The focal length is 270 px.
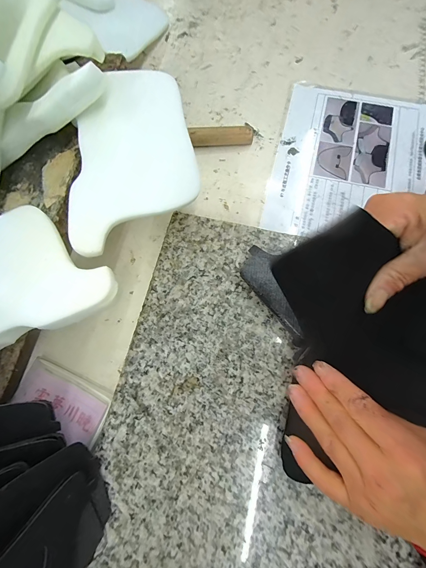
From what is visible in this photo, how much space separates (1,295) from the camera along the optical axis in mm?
226

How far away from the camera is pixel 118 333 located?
293 millimetres

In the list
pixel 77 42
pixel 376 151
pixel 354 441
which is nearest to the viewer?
pixel 354 441

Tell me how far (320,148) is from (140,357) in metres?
0.324

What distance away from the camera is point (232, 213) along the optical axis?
1.060ft

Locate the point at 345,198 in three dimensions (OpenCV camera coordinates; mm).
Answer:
(156, -100, 320)

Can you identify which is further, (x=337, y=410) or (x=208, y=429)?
(x=208, y=429)

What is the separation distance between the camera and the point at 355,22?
0.392 m

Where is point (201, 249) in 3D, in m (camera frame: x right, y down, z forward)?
(-0.013, -0.037, 0.288)

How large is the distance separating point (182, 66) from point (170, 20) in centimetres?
9.8

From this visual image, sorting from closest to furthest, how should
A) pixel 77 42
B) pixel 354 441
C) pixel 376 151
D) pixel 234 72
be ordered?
pixel 354 441 → pixel 77 42 → pixel 376 151 → pixel 234 72

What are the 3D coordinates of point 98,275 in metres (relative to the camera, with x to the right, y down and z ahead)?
(-0.091, -0.007, 0.215)

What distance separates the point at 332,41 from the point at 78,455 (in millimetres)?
582

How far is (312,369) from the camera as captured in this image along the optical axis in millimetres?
222

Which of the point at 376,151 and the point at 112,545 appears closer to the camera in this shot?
the point at 112,545

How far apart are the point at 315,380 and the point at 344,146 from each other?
288 millimetres

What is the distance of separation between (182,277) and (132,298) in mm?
65

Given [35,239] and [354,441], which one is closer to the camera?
[354,441]

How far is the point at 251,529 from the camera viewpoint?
218 millimetres

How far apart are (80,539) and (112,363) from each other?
13.6 cm

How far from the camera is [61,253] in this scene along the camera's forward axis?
230mm

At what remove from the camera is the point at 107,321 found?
0.973 ft

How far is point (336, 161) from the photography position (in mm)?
334
